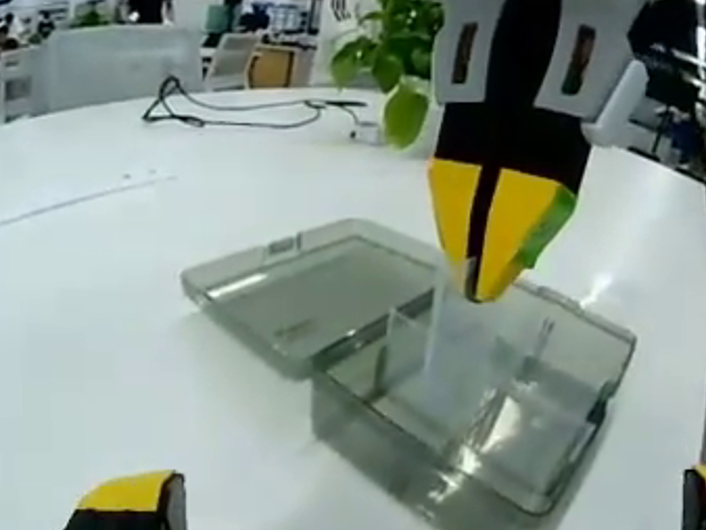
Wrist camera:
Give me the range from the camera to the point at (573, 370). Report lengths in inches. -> It's 10.0 in away.
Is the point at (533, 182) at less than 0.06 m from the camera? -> No
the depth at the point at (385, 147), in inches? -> Looks like 28.7 in.
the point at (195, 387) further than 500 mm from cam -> No
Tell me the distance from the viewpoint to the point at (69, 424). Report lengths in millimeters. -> About 180 mm from the camera.
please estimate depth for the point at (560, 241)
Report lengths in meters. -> About 0.472 m from the camera.
